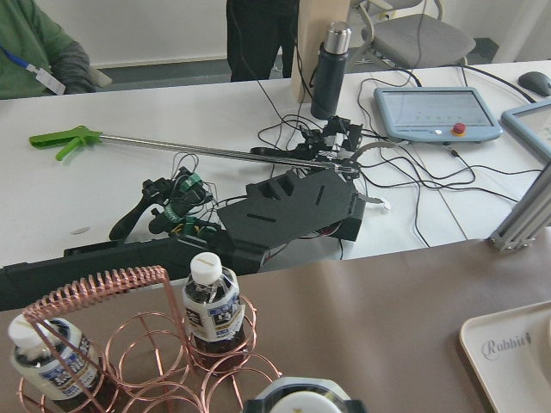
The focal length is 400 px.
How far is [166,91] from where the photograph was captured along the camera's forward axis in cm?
113.7

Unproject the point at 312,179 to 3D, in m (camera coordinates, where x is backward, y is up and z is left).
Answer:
(-0.780, 0.057, -0.072)

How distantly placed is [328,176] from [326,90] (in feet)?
1.149

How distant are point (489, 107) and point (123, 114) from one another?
3.383ft

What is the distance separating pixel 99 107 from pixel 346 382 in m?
0.929

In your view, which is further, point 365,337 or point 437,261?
point 437,261

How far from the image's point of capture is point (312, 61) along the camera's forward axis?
1062 millimetres

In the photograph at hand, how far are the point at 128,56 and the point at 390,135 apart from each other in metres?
1.829

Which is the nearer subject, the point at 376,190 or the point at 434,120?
the point at 376,190

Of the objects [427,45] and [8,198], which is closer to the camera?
[8,198]

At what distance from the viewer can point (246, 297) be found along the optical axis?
2.077ft

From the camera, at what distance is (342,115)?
110.3 cm

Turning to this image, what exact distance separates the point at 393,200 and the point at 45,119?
2.944ft

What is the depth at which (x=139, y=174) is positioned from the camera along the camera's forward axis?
36.63 inches

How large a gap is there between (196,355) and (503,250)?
0.559 meters

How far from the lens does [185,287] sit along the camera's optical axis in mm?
450

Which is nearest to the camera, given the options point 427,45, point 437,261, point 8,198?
point 437,261

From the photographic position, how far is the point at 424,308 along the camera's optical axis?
2.080ft

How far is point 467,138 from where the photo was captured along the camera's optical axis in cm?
101.8

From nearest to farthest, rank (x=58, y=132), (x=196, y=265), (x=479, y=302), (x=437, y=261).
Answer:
(x=196, y=265) → (x=479, y=302) → (x=437, y=261) → (x=58, y=132)

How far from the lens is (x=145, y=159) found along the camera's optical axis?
96.1 centimetres

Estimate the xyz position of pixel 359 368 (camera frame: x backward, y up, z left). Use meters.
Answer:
(-0.571, -0.228, -0.119)

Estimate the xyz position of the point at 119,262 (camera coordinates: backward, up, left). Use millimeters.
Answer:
(-615, -83, 241)
